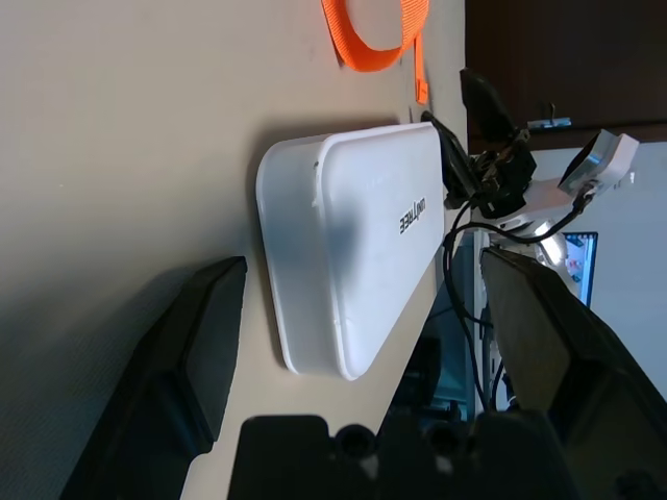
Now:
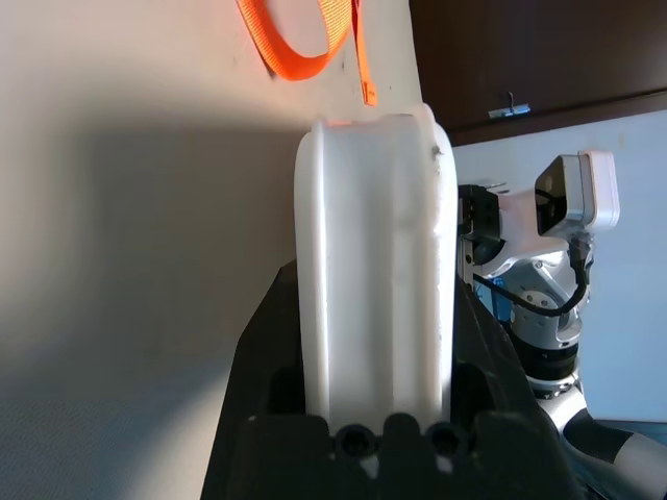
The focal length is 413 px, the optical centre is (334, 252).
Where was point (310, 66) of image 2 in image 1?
[377, 59]
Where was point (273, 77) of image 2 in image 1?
[342, 67]
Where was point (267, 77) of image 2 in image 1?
[337, 66]
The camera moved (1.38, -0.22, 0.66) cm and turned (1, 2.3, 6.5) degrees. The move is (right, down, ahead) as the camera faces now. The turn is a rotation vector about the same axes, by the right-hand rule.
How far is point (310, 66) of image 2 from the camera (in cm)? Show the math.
Match in image 1: (377, 59)
Lens distortion: small
Corrected for the turn = (377, 59) rotated by (-1, -2.3, -6.5) degrees = (339, 65)
Disparity in x = 339 - 310 = 29 px
Pixels from centre = 339 - 334 = 5 px
Depth = (focal length * move right - pixels from centre * move ahead) / disparity = (413 * 1.38 - 5 * 0.66) / 29 = (569.94 - 3.3) / 29 = 566.64 / 29 = 19.5 cm
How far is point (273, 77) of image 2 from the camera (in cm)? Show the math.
Match in image 1: (342, 67)
Lens distortion: small
Corrected for the turn = (342, 67) rotated by (-1, -2.3, -6.5) degrees = (305, 77)
Disparity in x = 305 - 273 = 32 px
Pixels from centre = 305 - 334 = -29 px
Depth = (focal length * move right - pixels from centre * move ahead) / disparity = (413 * 1.38 - (-29) * 0.66) / 32 = (569.94 - (-19.14)) / 32 = 589.08 / 32 = 18.4 cm
